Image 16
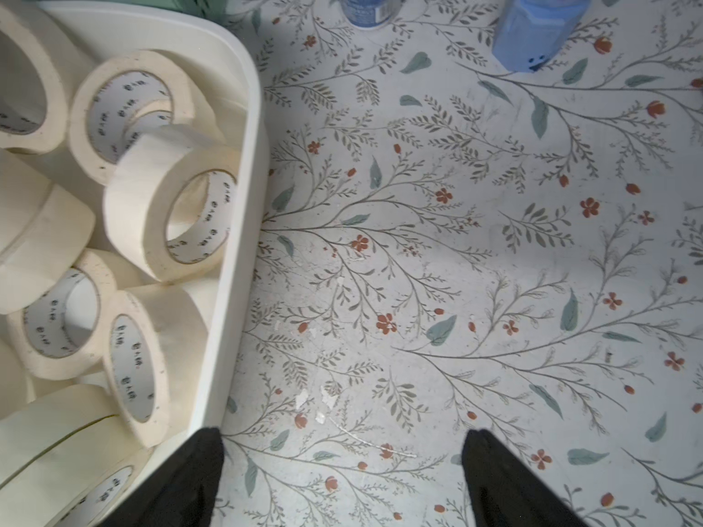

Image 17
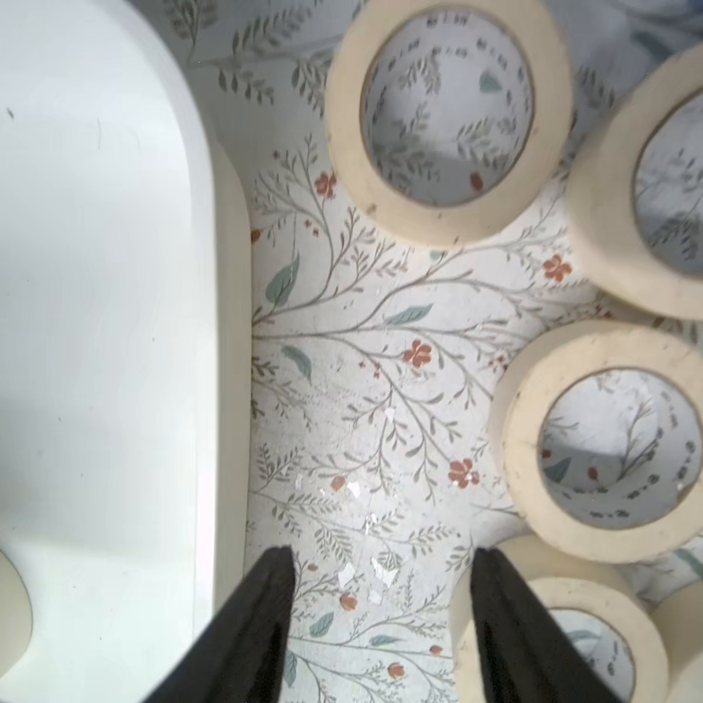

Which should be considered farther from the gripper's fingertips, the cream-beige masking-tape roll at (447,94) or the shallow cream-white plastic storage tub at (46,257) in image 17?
shallow cream-white plastic storage tub

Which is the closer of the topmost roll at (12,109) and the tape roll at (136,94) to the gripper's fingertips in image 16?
tape roll

